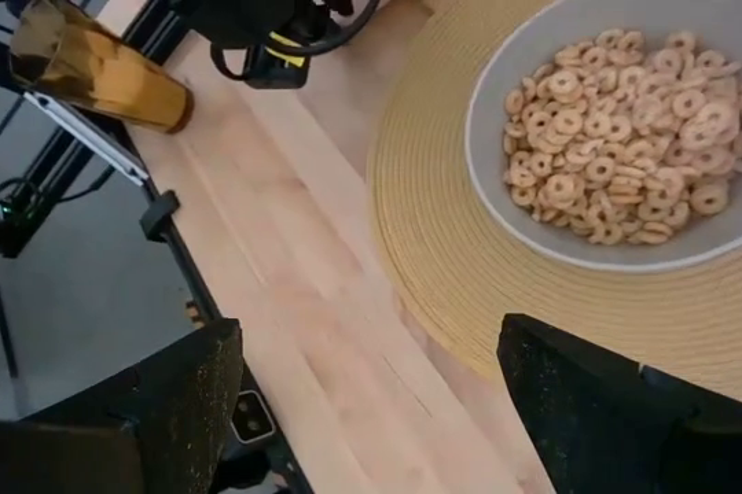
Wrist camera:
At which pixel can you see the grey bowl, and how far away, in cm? column 625, row 131, 25.6 centimeters
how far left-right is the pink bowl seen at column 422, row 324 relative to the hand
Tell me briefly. I don't see the pink bowl anywhere in the frame.
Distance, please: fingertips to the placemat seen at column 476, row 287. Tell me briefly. 24.3 centimeters.
